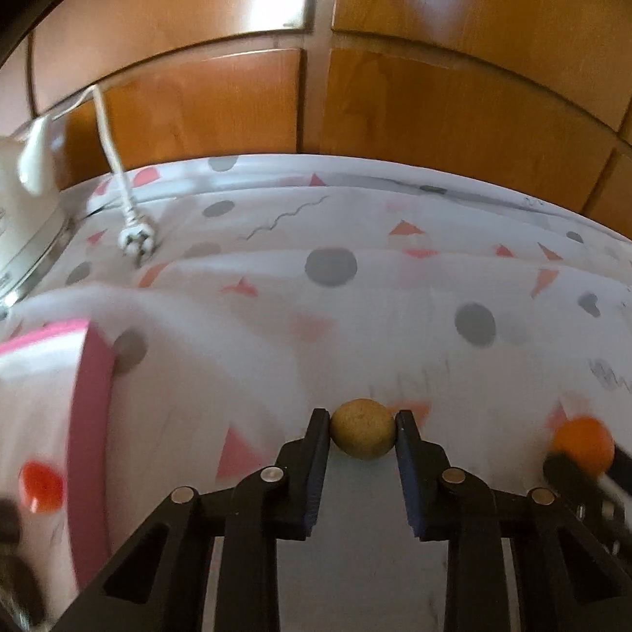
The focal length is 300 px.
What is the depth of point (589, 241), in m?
0.29
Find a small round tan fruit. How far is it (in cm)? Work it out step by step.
Location: (361, 424)
Opposite edges: (362, 398), (362, 459)
Apparent size = 459 − 398 = 61 px
True size ≈ 2.4 cm
Depth = focal length × true size / apparent size = 300 × 2.4 / 61 = 11.8 cm
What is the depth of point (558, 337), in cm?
19.0
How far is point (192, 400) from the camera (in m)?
0.13
